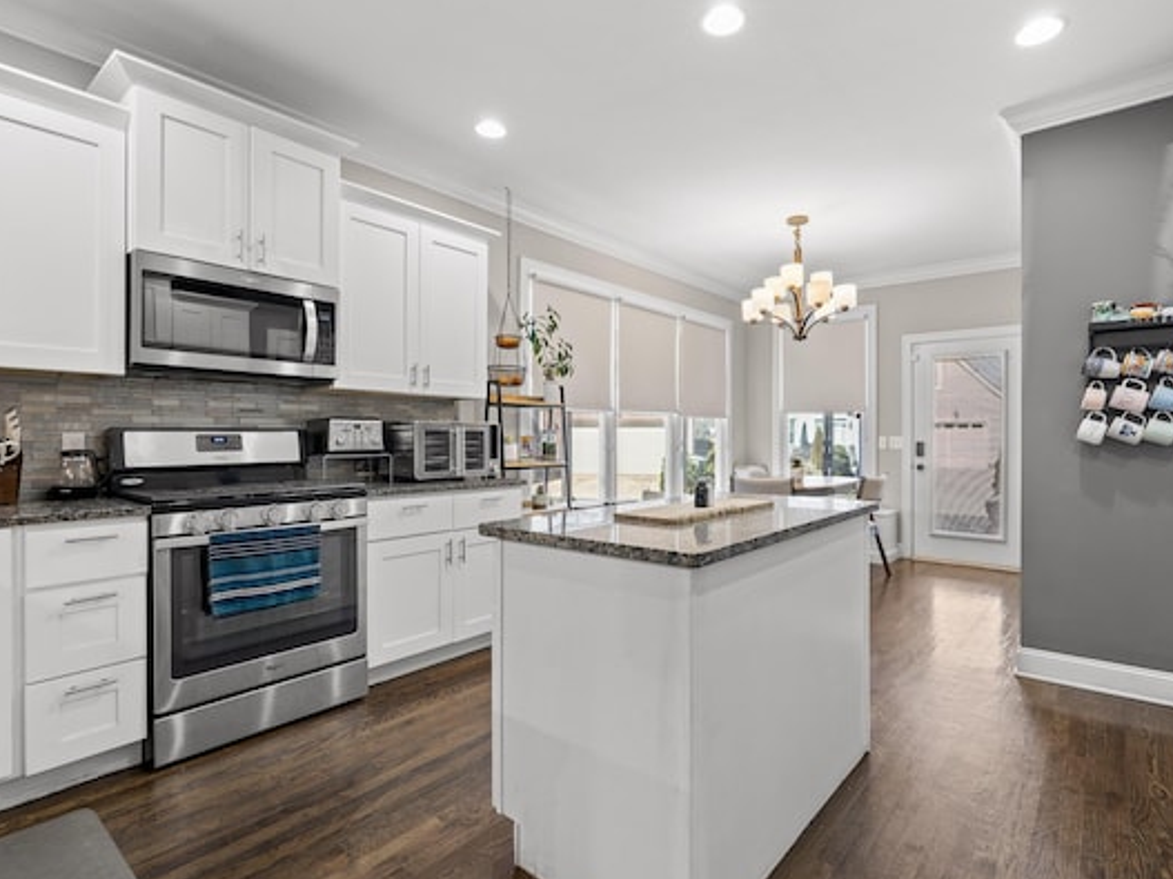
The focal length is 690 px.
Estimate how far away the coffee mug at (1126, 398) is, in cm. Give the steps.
Edge pixels: (1112, 391), (1148, 400)
Real size ≈ 16.6 cm
Size in the image = √((1148 - 1112)² + (400 - 391)²) = 37 px
Depth = focal length · real size / size in the image = 690 · 16.6 / 37 = 309.6 cm
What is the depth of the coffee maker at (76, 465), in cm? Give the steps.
Edge pixels: (73, 430), (73, 499)
Real size ≈ 26.8 cm
Size in the image = 499 - 430 = 69 px
Depth = focal length · real size / size in the image = 690 · 26.8 / 69 = 268.0 cm
